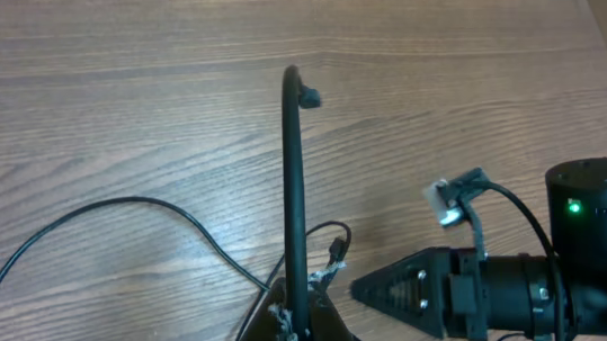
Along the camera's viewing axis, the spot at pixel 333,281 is 0.420 meters out.
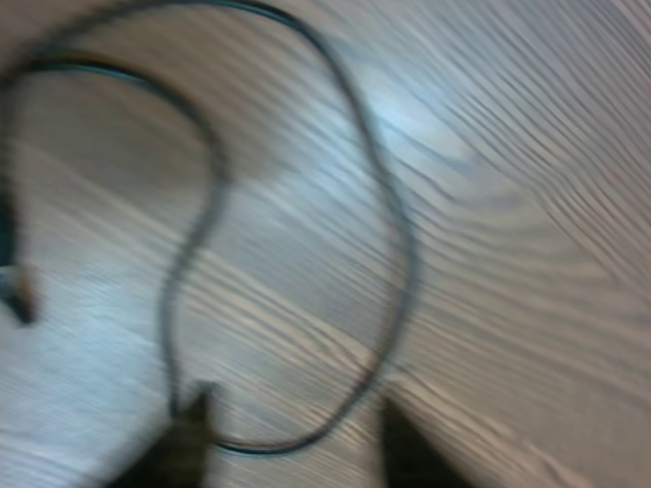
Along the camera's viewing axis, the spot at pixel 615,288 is 0.286 meters out.
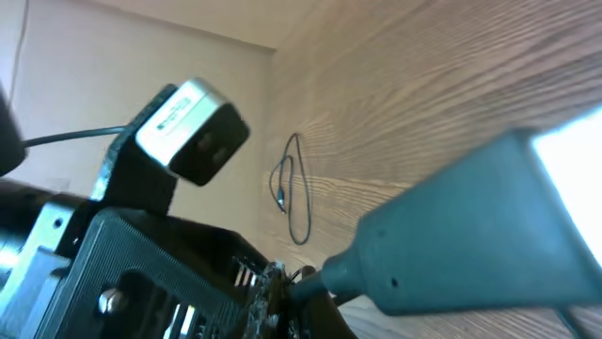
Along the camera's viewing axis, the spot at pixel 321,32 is 0.623 meters out.
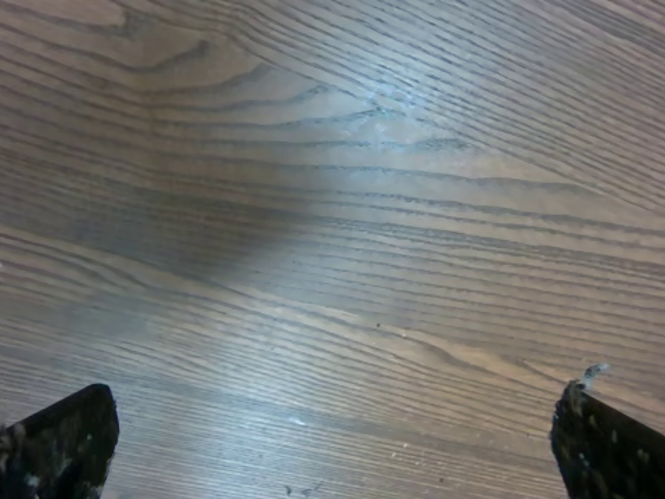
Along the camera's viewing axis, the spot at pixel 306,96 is 0.234 meters out.
